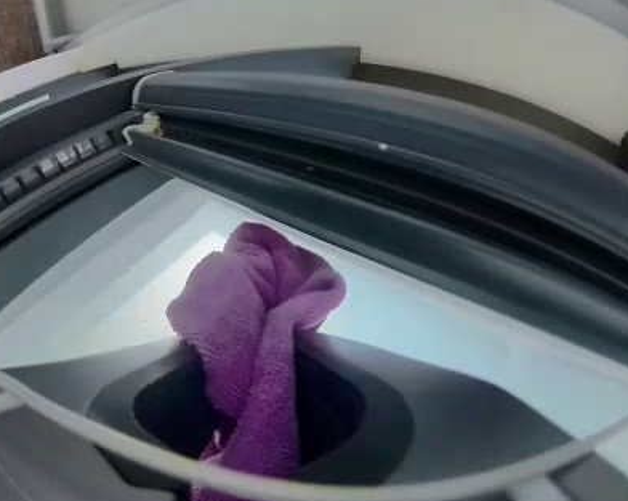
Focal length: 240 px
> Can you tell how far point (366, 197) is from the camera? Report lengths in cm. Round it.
10
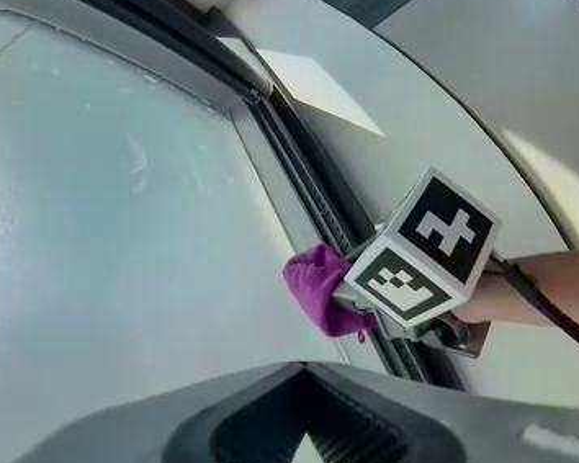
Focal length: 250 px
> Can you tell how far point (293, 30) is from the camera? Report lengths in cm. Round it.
59
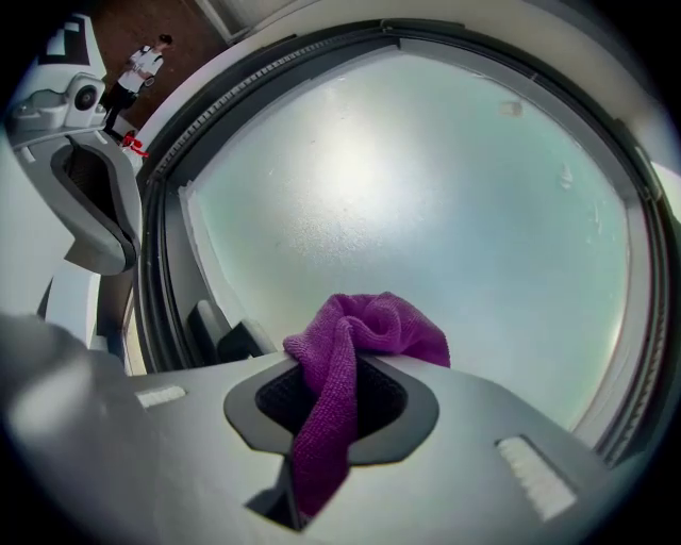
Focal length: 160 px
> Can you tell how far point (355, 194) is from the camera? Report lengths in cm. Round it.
16
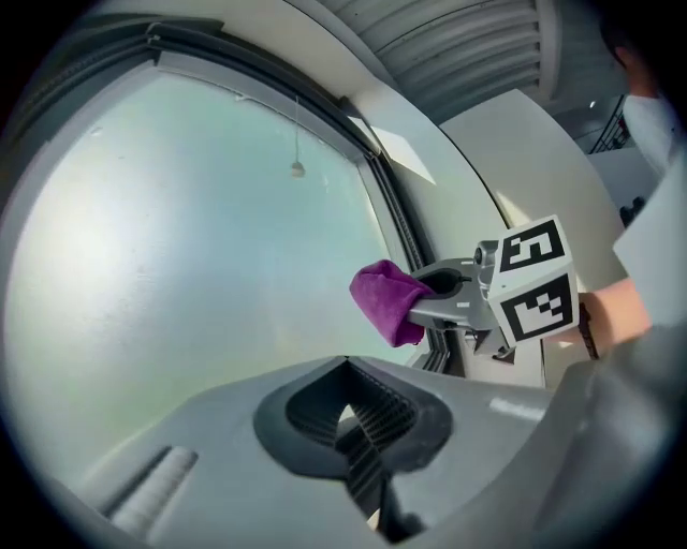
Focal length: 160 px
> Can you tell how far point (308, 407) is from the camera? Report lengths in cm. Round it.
7
